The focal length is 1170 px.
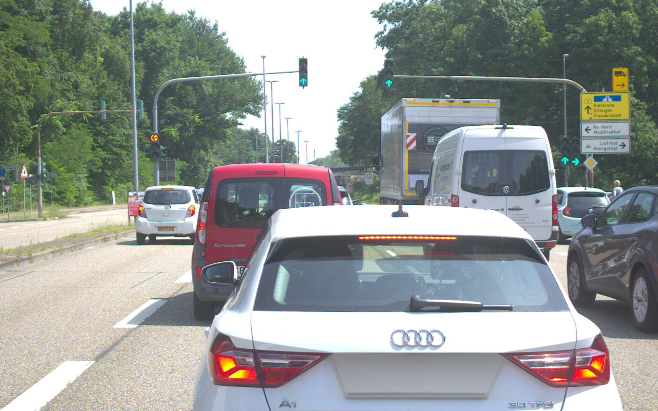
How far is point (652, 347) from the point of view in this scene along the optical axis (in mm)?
11268

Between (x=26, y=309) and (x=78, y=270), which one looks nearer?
(x=26, y=309)

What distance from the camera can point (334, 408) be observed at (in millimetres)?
4276

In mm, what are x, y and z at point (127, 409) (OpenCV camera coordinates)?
(-1354, 1407, 7971)

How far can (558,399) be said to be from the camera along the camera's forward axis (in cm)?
434

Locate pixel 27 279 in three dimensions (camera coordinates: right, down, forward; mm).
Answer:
(-4790, 1249, 18809)

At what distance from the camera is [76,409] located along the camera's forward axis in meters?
7.95

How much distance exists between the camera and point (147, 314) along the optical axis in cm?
1380

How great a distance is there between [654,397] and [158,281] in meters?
11.5

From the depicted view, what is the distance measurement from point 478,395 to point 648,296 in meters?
8.54

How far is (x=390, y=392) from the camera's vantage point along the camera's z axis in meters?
4.35

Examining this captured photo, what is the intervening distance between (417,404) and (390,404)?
99mm

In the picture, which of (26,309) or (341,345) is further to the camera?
(26,309)

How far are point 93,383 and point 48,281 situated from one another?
9.85 metres

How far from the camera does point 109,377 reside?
30.3 feet

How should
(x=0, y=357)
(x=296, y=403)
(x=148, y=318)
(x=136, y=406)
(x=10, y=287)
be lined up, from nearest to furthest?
(x=296, y=403) → (x=136, y=406) → (x=0, y=357) → (x=148, y=318) → (x=10, y=287)

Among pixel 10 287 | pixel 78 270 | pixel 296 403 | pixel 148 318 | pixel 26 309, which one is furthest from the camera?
pixel 78 270

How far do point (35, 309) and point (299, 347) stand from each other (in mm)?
10668

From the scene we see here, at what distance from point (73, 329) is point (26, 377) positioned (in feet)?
10.3

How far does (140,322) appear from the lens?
13.0 metres

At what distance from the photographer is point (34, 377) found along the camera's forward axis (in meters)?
9.31

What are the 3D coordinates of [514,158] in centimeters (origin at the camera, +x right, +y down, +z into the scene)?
(333, -76, 2086)

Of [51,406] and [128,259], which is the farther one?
[128,259]
